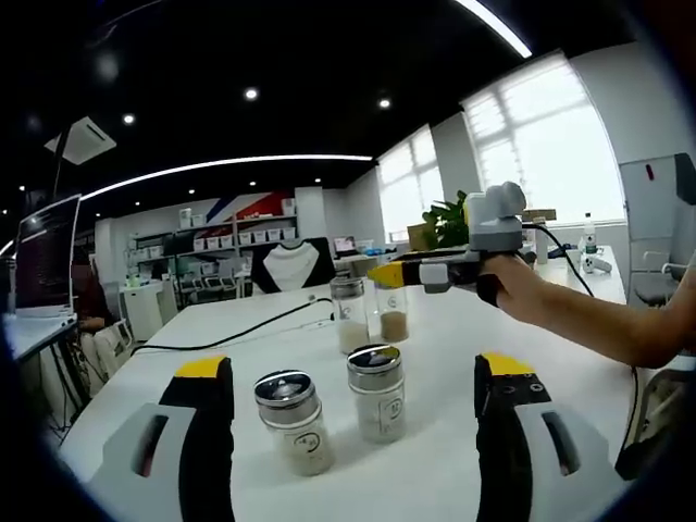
camera range to point (352,158) (m) ... 3.93
point (431,274) / point (274,350) distance (m) ... 0.33
distance point (238,356) to point (434,240) (m) ... 0.87
